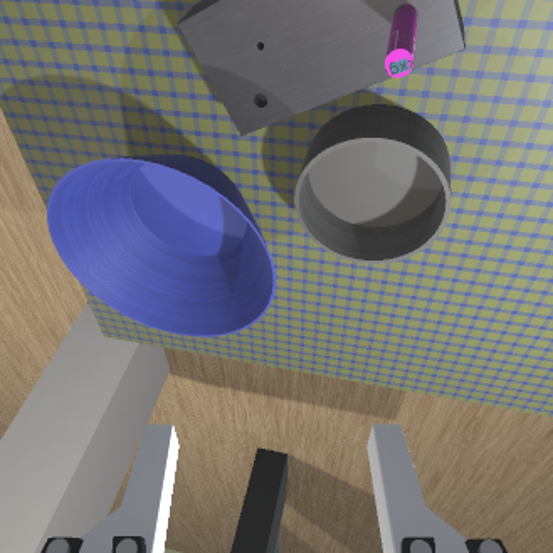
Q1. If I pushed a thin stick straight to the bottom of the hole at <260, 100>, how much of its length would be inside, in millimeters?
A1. 10

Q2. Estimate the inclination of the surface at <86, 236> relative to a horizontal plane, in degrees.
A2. 61

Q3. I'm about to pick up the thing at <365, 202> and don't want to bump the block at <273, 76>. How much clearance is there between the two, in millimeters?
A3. 25

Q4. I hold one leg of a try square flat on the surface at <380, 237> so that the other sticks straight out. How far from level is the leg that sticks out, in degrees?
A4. 0

